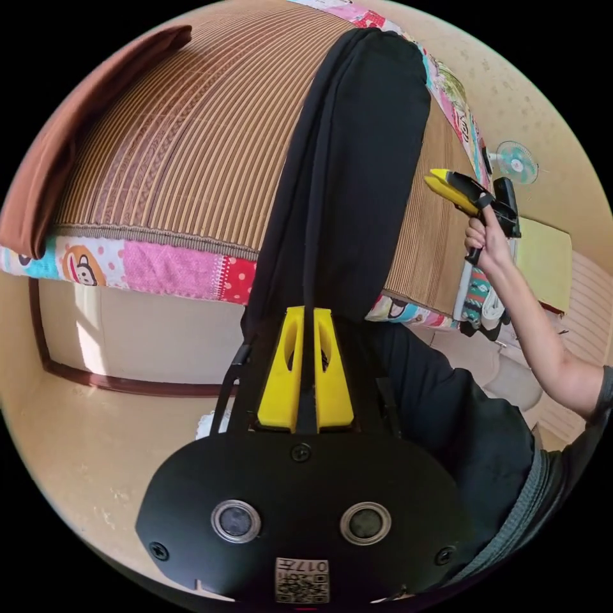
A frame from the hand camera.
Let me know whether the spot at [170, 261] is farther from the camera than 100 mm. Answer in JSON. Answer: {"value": true}
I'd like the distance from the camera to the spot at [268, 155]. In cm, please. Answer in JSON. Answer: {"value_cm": 17.9}
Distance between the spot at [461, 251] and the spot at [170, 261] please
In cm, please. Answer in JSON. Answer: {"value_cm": 92.3}
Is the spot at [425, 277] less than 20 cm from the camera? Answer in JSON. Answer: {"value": false}
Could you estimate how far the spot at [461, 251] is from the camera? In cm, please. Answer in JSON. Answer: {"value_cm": 57.1}
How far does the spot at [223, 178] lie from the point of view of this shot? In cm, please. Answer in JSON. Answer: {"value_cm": 16.4}
